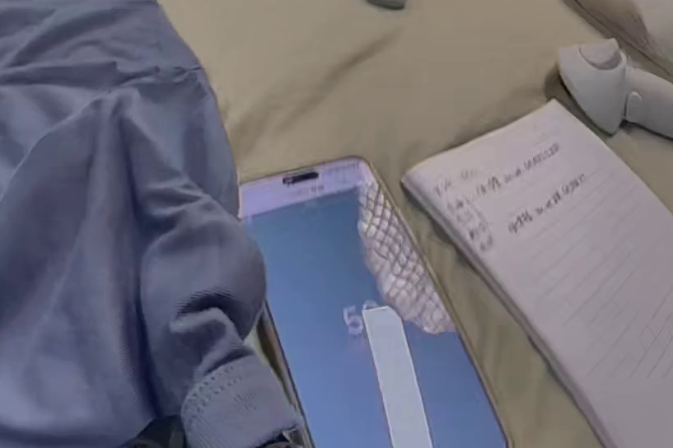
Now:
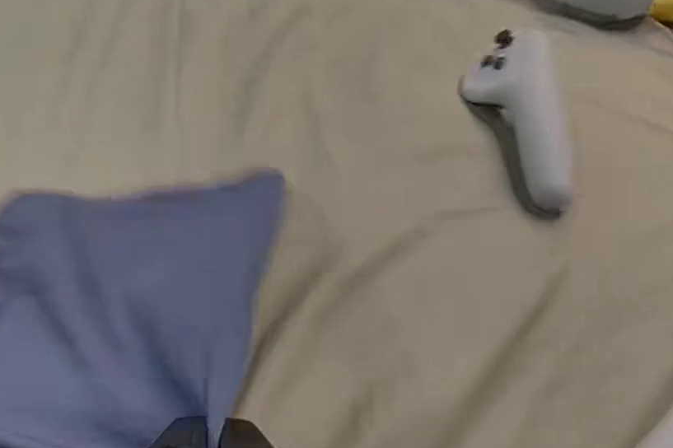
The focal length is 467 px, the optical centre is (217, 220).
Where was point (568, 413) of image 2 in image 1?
[411, 98]
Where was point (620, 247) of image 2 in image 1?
[451, 25]
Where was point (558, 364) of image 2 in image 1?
[397, 73]
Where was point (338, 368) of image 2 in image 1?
[225, 69]
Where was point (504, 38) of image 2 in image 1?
out of view
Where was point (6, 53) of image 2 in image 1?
out of view
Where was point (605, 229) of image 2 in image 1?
[438, 16]
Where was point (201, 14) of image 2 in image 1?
out of view
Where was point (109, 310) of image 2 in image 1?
[64, 31]
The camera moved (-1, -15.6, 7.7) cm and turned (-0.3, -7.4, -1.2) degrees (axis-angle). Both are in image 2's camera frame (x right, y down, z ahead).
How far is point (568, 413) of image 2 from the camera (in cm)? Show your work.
Match in image 1: (411, 98)
Lens distortion: too large to triangulate
Depth by eye ≈ 15.8 cm
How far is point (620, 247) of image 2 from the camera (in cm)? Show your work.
Match in image 1: (451, 25)
Lens distortion: too large to triangulate
Depth by eye ≈ 19.5 cm
